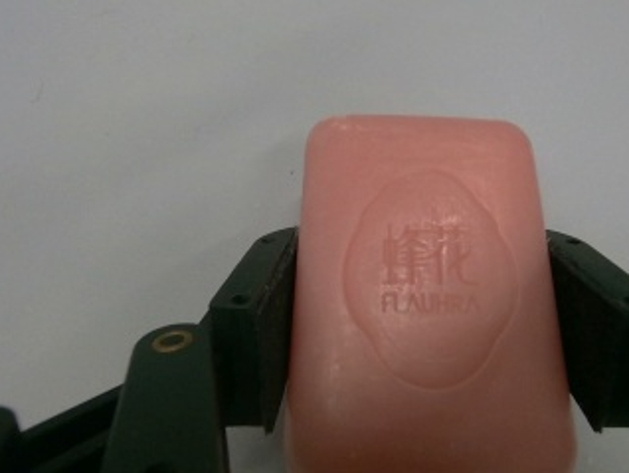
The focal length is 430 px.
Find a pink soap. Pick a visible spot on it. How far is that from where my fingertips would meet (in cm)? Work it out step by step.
Where the fingertips would meet: at (406, 264), depth ≈ 11.4 cm
Pink soap: at (430, 384), depth ≈ 7.3 cm
Forward = object depth - fingertip depth = 7.3 - 11.4 = -4.1 cm
Right of the fingertips ≈ 0.1 cm
Down from the fingertips ≈ 1.8 cm
Straight-line distance = √(forward² + right² + down²) = √((-4.1)² + 0.1² + 1.8²) = 4.5 cm
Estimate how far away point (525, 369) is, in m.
0.08
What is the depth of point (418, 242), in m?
0.08
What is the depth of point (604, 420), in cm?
7.2
